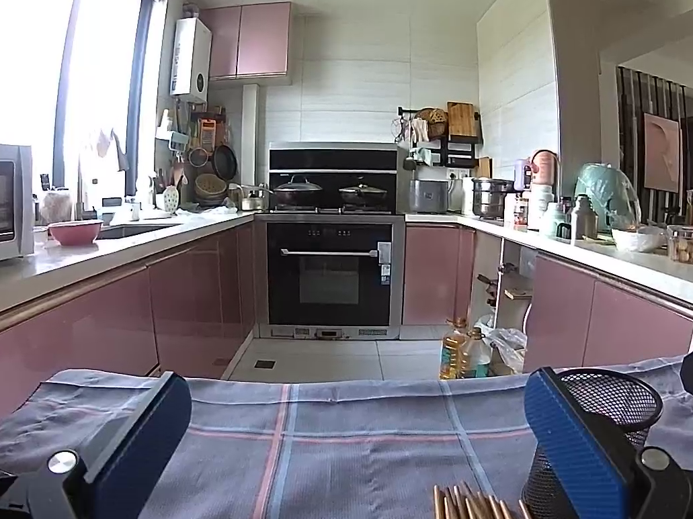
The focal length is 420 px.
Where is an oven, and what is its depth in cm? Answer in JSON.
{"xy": [336, 268], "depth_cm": 251.1}
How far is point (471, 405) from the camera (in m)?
0.40
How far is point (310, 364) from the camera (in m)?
2.20
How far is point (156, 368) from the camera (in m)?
1.12
